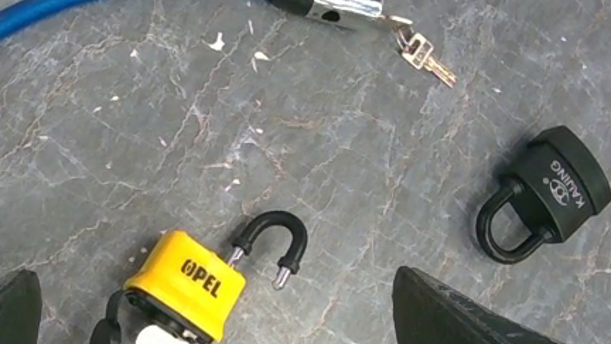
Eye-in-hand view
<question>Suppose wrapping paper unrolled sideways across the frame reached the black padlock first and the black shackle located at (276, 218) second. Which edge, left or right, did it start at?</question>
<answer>right</answer>
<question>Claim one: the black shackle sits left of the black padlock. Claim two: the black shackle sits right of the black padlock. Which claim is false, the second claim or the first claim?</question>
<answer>the second claim</answer>
